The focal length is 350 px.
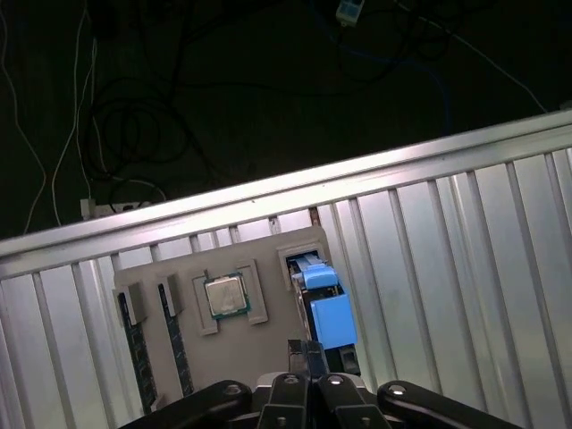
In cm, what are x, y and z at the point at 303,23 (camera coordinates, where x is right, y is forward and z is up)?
(6.0, 119.7, 66.6)

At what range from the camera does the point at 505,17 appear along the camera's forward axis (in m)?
1.206

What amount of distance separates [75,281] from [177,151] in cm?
91.3

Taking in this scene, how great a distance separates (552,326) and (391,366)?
0.166 meters

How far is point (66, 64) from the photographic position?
3.973 ft

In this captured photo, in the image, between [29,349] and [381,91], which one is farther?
[381,91]

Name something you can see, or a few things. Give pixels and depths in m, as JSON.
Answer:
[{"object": "disk", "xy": [333, 321], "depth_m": 0.187}, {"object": "grey tray", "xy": [268, 260], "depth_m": 0.339}, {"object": "processor", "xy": [224, 296], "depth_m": 0.327}]

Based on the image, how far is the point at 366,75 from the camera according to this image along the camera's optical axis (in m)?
1.201

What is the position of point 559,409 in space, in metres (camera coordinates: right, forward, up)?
(0.271, 0.347, -0.189)

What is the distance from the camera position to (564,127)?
1.144ft

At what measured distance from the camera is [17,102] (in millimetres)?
1215

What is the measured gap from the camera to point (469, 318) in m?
0.348

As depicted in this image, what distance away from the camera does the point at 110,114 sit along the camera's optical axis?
3.948 feet

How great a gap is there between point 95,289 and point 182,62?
105.9 cm

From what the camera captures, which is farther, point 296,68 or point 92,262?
point 296,68

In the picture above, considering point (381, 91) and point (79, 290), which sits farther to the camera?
point (381, 91)

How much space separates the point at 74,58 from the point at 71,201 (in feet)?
1.629

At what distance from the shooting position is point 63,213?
1194 millimetres
